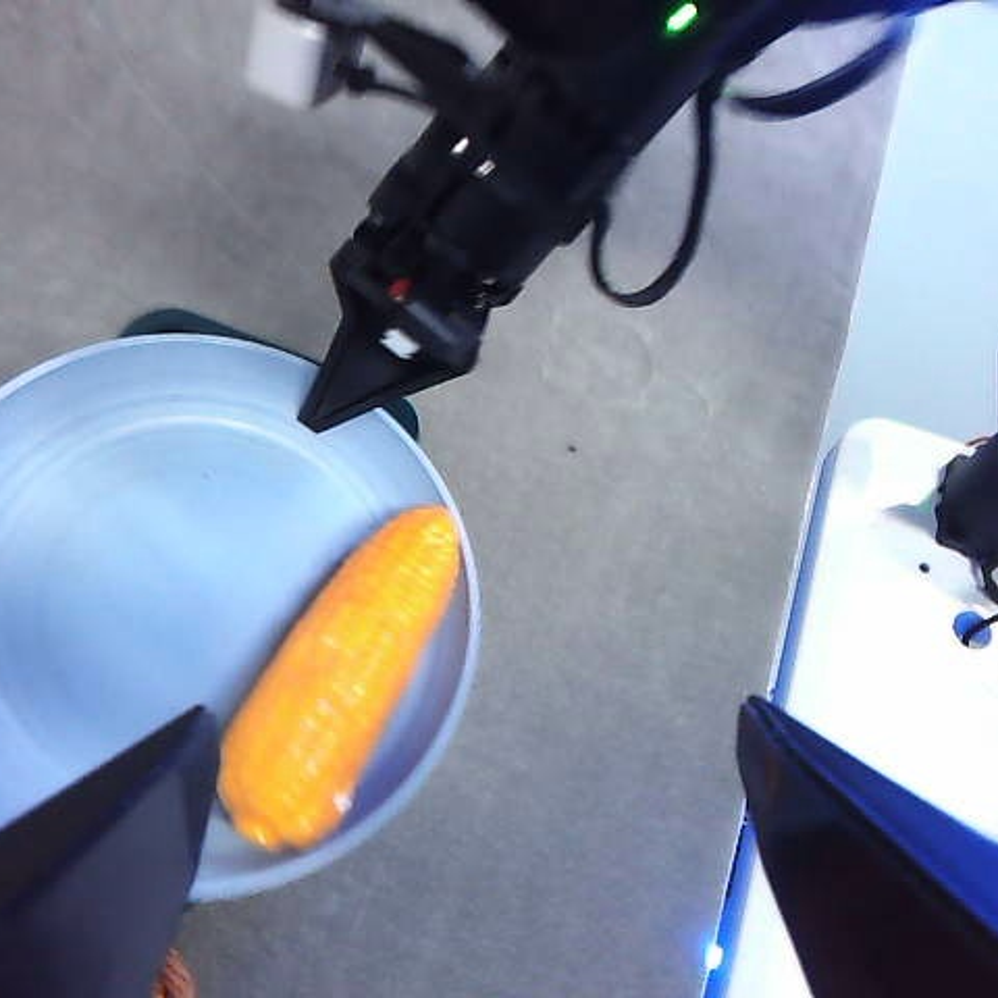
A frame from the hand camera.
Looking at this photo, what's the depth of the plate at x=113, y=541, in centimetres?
36.9 cm

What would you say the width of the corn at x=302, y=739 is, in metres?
0.050 m

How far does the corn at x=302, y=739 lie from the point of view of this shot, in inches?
13.1 in

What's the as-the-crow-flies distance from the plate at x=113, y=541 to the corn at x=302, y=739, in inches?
4.4 in

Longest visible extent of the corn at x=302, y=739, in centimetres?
14.6 cm

